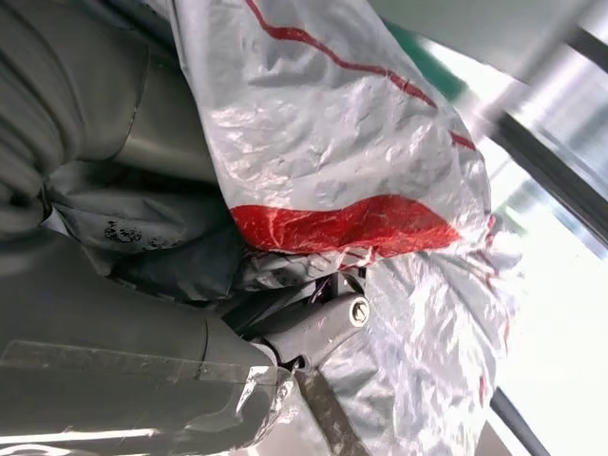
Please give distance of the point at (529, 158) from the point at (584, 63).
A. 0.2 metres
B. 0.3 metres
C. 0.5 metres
C. 0.5 metres
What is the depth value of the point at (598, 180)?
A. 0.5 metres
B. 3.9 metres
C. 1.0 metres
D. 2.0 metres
D. 2.0 metres
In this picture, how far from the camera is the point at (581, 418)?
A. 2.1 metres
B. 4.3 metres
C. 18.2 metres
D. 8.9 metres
A. 2.1 metres
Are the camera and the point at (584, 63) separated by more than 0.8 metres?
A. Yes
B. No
A. Yes
